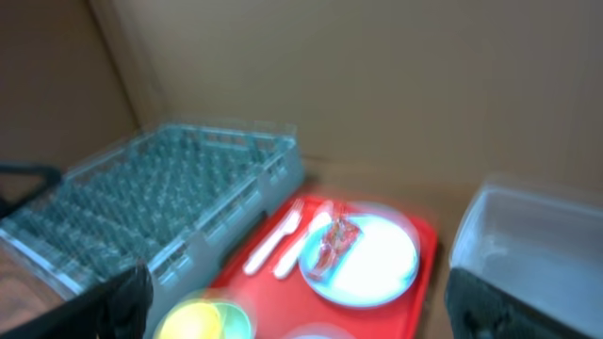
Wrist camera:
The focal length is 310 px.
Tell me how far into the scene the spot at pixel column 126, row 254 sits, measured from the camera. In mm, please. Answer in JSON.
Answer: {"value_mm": 575}
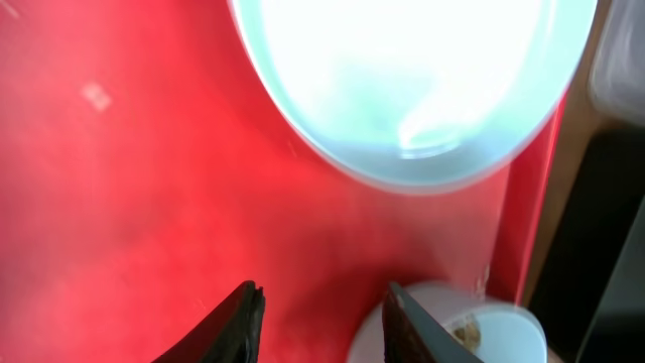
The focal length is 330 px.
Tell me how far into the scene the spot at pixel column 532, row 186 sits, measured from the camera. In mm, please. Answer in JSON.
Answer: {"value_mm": 198}
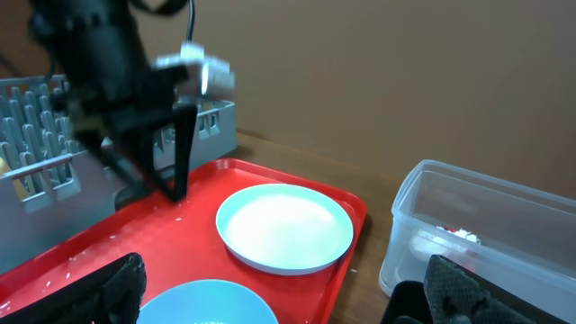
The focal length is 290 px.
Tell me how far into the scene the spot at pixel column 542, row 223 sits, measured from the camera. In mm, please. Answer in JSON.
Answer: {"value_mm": 364}
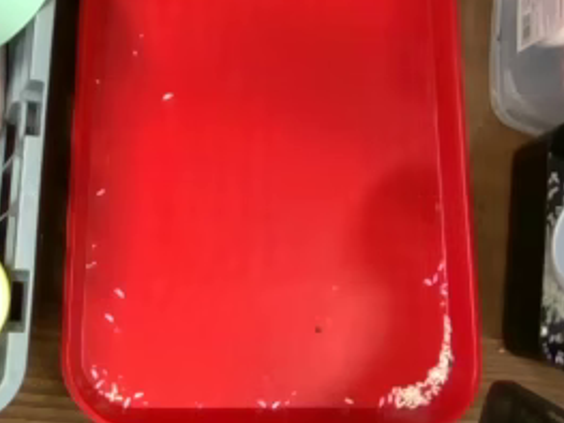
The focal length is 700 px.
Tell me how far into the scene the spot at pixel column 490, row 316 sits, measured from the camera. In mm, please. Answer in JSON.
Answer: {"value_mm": 559}
